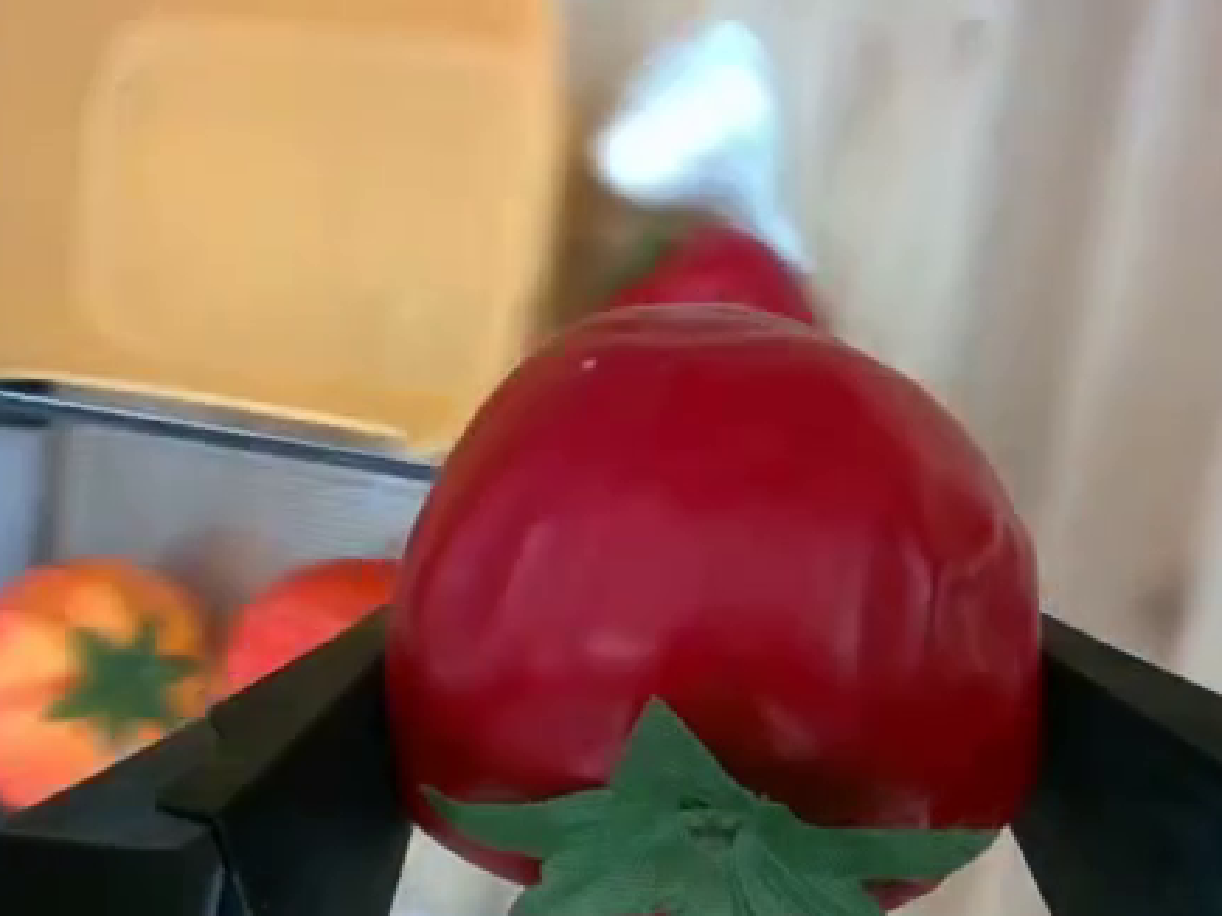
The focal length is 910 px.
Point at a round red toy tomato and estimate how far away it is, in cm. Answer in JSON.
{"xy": [717, 563], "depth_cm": 7.0}
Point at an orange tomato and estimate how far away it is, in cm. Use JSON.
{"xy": [77, 667], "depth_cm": 27.9}
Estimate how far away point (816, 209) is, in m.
0.28
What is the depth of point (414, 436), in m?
0.26
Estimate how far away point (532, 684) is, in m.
0.07
